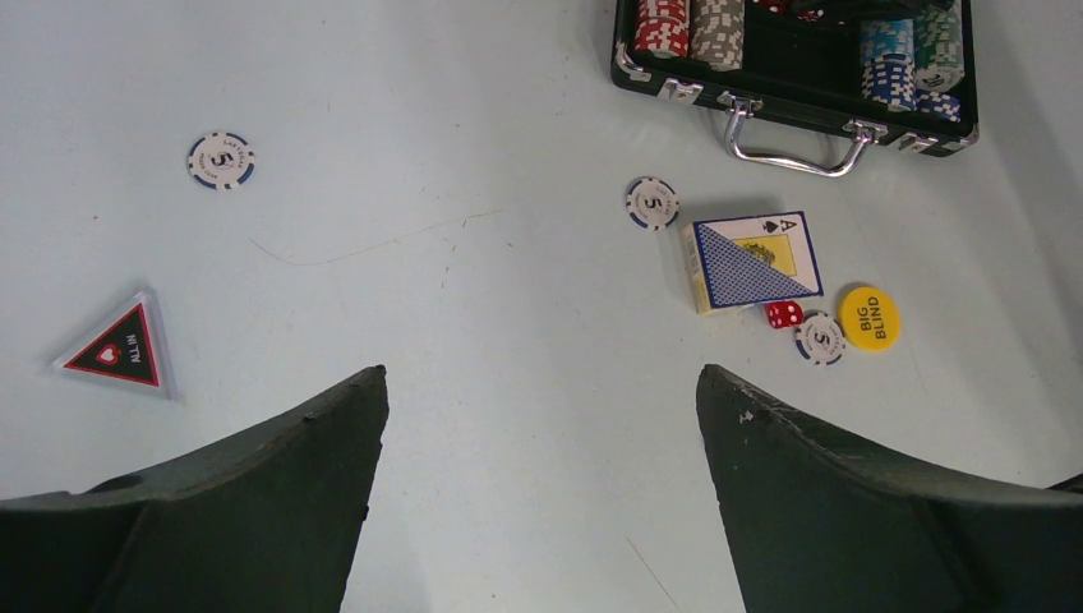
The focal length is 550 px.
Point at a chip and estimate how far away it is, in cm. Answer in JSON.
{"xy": [651, 203], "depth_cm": 40.8}
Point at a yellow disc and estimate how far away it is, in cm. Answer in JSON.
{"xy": [870, 319], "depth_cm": 41.7}
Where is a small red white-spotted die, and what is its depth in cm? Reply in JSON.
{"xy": [783, 312], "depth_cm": 40.5}
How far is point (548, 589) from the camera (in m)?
0.344
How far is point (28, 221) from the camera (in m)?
0.336
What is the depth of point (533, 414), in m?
0.364
